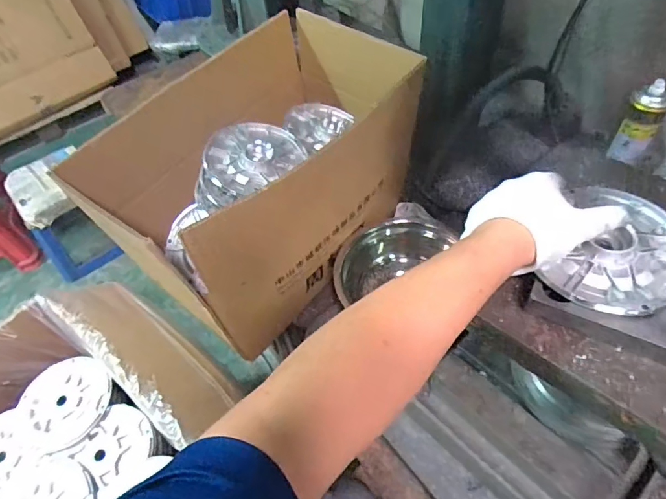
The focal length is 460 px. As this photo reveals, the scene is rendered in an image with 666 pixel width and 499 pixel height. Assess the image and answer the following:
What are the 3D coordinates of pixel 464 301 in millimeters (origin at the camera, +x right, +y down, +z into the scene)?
(97, 39, 339)

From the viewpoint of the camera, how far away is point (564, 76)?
1.172m

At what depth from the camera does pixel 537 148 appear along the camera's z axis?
1.026 m

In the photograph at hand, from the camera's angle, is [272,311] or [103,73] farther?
[103,73]

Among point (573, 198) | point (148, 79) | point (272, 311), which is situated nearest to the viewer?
point (573, 198)

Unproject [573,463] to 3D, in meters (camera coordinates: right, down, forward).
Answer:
(0.287, 0.256, 0.553)

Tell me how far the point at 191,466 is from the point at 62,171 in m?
0.498

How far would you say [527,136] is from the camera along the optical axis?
1033 millimetres

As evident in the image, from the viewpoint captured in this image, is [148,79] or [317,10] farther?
[148,79]

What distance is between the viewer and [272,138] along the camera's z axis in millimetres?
649

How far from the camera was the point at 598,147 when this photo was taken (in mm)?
955

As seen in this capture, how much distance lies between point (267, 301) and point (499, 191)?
1.287 feet

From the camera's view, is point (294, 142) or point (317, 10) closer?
point (294, 142)

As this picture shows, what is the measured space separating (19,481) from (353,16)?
4.666 ft

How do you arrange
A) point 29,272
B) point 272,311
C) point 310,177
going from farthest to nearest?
point 29,272 → point 272,311 → point 310,177

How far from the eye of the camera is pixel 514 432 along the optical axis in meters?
0.572

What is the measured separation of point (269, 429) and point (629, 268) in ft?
1.053

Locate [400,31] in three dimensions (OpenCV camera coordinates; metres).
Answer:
(0.220, -0.710, 1.489)

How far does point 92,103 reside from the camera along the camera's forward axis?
2.029 metres

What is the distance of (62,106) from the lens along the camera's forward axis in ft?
6.291

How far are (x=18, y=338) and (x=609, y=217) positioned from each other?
795 mm

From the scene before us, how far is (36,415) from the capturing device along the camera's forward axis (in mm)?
671

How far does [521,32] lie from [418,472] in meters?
1.042
